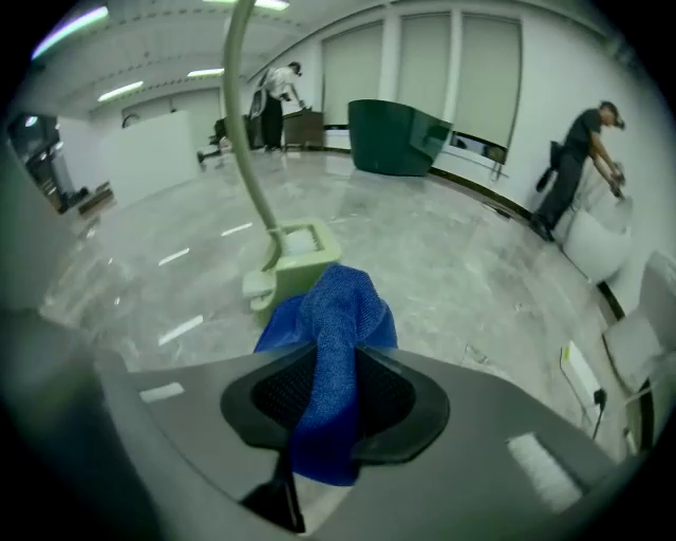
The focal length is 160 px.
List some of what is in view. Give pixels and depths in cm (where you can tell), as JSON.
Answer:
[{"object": "green tub", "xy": [398, 135], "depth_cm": 89.0}, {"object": "cloth", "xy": [330, 360]}, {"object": "holder", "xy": [299, 259], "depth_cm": 14.9}]

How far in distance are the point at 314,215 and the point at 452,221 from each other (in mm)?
536

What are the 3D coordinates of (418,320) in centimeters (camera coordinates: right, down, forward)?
(12.5, 8.6, 22.3)

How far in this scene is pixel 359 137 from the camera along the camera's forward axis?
0.991 metres

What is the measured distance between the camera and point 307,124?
233.4 centimetres

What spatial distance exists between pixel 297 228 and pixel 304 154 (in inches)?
95.35

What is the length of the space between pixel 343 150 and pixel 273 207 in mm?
2927

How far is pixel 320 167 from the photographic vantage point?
1.140 m

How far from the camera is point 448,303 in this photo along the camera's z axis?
0.249 metres

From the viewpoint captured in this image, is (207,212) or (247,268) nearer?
(247,268)

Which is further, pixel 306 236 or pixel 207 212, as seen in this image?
pixel 207 212

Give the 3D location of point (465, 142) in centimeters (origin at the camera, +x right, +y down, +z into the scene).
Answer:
(168.7, -162.4, 145.7)

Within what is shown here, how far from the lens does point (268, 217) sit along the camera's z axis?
0.448ft

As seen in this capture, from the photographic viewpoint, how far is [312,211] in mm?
476

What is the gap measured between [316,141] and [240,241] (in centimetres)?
334.4

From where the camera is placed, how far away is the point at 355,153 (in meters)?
1.121

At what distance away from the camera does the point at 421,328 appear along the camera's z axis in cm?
21.4

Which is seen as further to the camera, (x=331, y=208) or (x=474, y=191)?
(x=474, y=191)
